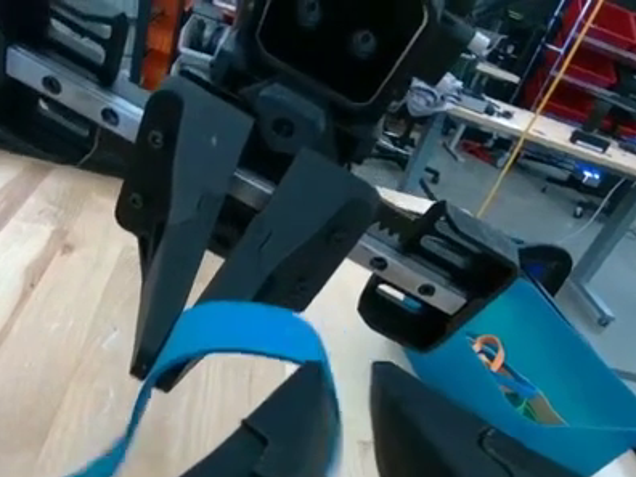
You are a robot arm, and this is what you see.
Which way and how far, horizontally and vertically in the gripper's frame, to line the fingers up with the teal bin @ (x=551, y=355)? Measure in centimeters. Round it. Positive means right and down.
(22, 16)
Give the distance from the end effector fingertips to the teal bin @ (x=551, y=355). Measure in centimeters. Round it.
41
